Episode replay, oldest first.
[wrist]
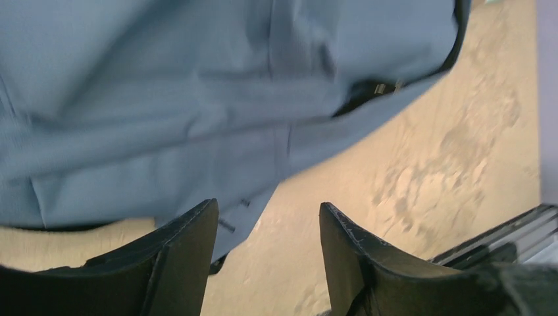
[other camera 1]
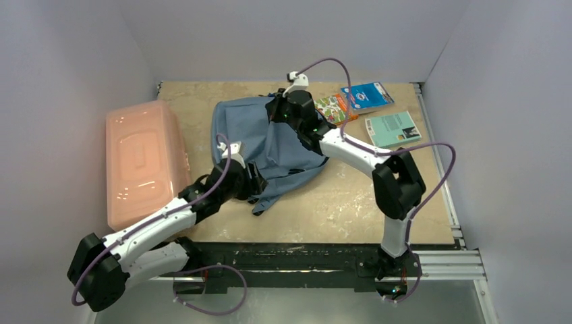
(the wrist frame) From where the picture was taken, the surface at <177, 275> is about 91 millimeters away.
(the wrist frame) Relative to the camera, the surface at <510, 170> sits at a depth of 495 millimeters.
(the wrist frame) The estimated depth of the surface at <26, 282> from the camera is 41 millimeters.
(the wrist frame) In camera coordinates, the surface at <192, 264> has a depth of 106 millimeters.
